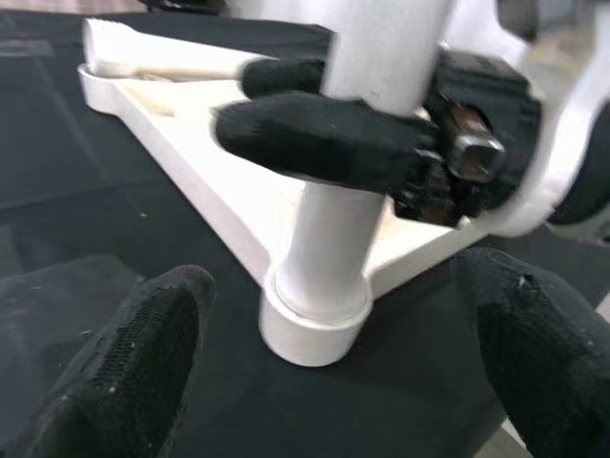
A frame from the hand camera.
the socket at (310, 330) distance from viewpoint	6.9 in
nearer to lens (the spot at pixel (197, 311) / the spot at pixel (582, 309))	The spot at pixel (582, 309)
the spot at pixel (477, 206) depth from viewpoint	4.6 in
